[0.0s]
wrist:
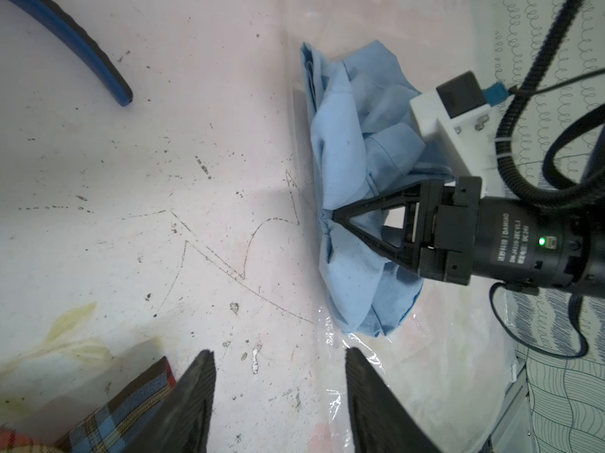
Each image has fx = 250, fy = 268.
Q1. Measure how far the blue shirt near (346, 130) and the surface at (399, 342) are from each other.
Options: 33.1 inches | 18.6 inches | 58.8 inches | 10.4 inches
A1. 10.4 inches

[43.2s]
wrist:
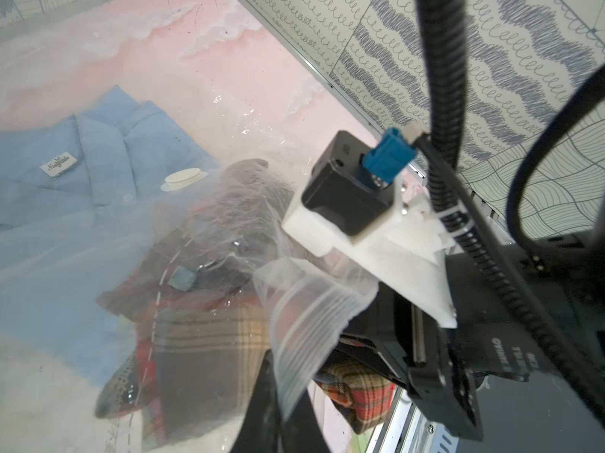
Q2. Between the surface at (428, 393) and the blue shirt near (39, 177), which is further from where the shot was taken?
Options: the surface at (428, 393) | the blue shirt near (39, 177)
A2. the blue shirt near (39, 177)

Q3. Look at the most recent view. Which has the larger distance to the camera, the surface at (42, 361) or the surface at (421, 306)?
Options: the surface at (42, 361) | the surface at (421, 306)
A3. the surface at (42, 361)

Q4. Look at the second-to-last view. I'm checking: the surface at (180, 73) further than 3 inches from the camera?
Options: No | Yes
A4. Yes

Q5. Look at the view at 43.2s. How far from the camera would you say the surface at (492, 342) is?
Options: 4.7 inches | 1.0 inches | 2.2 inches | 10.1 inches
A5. 4.7 inches

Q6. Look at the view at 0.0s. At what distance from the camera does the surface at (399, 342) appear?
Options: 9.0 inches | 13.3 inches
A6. 13.3 inches

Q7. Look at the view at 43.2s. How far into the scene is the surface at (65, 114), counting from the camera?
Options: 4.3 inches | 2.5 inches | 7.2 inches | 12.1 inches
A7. 12.1 inches

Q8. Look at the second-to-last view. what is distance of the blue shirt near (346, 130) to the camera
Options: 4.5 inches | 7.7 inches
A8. 7.7 inches

